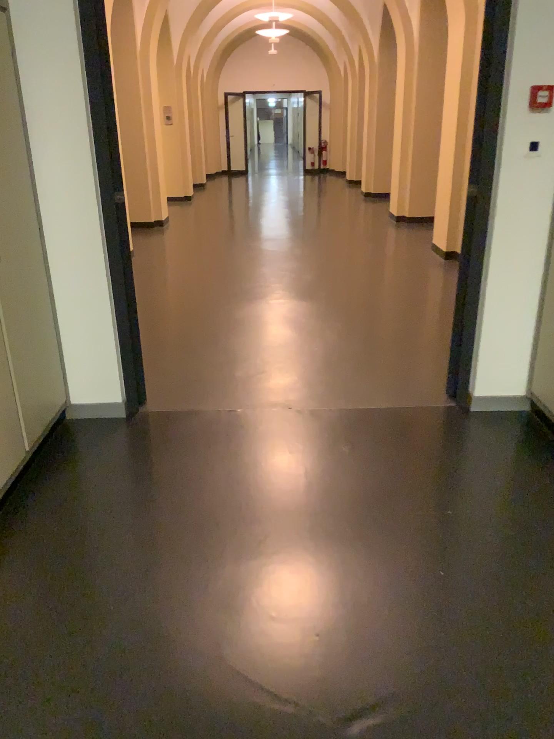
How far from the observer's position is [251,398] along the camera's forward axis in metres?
3.35

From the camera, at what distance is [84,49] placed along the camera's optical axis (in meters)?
2.56

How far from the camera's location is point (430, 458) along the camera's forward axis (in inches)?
107

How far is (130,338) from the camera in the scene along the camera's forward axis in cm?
307

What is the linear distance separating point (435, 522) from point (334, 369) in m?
1.56

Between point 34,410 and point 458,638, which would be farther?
point 34,410

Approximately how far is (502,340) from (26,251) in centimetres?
224

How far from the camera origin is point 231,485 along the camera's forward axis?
2.55 metres

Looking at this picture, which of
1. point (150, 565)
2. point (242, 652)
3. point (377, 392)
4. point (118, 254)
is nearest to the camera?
point (242, 652)

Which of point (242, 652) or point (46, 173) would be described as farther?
point (46, 173)

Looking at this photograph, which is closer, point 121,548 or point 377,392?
point 121,548

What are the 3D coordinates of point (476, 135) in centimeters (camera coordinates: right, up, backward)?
(92, 103, -279)

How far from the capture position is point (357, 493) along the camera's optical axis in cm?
247

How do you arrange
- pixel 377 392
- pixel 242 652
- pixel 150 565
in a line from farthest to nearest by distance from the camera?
pixel 377 392, pixel 150 565, pixel 242 652

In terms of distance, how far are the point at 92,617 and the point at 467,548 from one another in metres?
1.27

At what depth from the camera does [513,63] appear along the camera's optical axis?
2611mm

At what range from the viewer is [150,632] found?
1812 mm

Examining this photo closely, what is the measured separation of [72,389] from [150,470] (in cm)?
74

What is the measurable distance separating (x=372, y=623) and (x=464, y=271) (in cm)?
189

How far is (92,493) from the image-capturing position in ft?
8.18

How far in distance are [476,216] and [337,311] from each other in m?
1.95

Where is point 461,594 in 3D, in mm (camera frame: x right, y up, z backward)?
(588, -737, -1929)

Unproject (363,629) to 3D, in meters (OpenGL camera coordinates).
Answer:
(0.26, -0.79, -1.81)
